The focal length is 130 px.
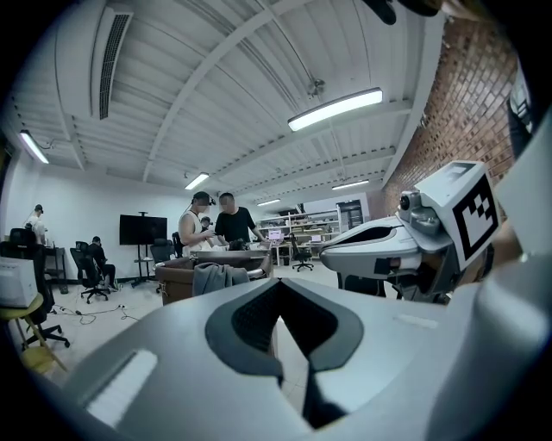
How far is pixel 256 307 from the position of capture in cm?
7.4

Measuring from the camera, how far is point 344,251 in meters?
0.109

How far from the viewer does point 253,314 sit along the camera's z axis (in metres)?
0.071

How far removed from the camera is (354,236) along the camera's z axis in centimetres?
12.9

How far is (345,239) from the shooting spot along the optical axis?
130mm

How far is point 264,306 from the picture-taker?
0.081 m

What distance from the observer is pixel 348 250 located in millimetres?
109

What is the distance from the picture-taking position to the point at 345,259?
10.8 cm

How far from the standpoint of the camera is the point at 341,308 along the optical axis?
2.34 inches
